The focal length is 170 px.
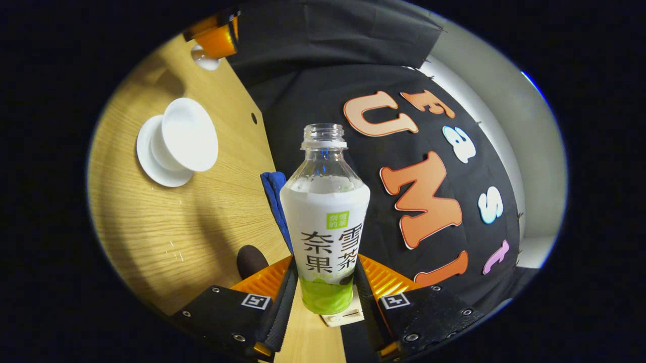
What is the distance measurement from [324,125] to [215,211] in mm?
187

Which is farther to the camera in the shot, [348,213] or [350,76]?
[350,76]

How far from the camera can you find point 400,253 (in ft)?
1.552

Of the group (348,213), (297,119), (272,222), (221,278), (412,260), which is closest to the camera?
(348,213)

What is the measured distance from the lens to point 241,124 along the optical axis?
0.383 meters

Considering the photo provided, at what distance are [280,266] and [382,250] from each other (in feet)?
1.569

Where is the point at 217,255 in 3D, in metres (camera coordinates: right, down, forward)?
(-0.123, 0.092, 0.140)

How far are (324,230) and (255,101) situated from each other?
32.50 inches

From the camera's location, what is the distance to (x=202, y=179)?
0.171 meters

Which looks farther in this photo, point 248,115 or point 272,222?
point 248,115

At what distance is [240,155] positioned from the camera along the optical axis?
32.9cm

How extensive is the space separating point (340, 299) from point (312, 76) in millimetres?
956

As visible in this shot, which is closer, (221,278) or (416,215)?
(221,278)

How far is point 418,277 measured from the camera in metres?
0.434

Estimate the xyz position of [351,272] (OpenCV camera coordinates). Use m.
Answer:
(0.021, 0.076, 0.107)

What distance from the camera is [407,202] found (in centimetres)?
51.4

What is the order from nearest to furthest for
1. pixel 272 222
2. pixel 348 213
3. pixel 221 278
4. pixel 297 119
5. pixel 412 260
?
pixel 348 213, pixel 221 278, pixel 272 222, pixel 412 260, pixel 297 119

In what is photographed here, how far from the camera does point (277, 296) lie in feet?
0.230

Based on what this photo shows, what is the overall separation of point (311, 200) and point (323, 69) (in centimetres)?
95.8

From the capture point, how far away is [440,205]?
1.627 feet

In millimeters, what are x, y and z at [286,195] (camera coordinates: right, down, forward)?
(-21, 6, 87)

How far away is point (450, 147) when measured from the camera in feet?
1.862

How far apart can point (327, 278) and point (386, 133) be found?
2.083 ft
